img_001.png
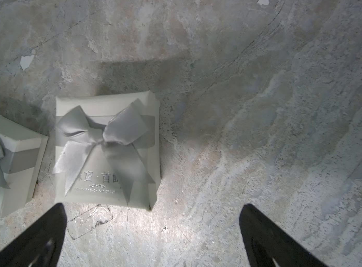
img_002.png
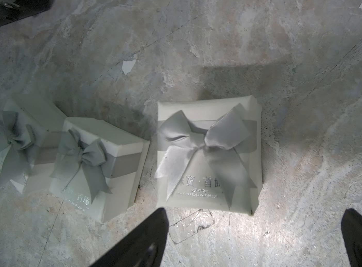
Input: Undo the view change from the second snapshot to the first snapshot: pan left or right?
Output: left
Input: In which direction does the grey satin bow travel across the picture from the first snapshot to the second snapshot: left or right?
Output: right
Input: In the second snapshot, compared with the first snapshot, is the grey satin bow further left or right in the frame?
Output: right
